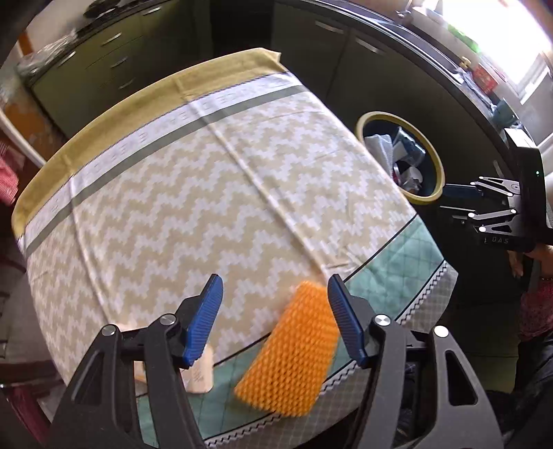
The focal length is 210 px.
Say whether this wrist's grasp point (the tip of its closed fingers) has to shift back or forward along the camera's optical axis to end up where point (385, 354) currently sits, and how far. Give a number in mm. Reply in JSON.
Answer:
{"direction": "back", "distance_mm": 74}

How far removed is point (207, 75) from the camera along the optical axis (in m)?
0.295

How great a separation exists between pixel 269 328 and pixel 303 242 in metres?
0.098

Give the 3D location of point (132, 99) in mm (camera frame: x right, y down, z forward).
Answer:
(-243, -216, 255)

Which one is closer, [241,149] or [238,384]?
[238,384]

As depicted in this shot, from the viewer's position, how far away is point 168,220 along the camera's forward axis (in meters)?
0.222

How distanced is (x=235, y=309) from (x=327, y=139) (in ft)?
0.822

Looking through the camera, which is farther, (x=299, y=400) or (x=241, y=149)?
(x=241, y=149)

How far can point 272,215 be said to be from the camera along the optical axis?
9.27 inches

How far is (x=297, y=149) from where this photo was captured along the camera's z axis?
0.883 ft

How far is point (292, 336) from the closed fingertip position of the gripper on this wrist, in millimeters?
76

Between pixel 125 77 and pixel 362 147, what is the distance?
1724mm

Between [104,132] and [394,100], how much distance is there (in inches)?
32.06

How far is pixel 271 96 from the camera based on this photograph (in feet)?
0.994

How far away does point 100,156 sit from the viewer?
24.1 cm

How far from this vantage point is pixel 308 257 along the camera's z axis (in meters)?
0.224

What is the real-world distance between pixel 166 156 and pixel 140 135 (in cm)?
7.6

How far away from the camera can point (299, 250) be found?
0.225 meters

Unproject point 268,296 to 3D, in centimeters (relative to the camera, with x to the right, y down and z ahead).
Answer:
(-0.6, 7.1, 20.7)

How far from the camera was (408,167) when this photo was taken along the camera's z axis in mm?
433

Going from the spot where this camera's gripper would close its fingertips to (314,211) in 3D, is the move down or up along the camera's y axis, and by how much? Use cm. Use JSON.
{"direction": "up", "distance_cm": 5.2}

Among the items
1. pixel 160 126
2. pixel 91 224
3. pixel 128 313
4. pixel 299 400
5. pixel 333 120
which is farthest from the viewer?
pixel 333 120

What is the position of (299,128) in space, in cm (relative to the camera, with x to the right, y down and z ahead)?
(3.5, -14.1, 28.3)

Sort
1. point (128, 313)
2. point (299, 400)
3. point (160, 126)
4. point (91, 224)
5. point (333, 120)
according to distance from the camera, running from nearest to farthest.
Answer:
point (299, 400) < point (128, 313) < point (91, 224) < point (160, 126) < point (333, 120)

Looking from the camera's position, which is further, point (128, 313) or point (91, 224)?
point (91, 224)

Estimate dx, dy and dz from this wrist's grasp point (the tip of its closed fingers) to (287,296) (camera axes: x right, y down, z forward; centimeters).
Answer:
(1.3, 3.6, 7.8)

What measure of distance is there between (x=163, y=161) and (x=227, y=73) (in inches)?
8.27
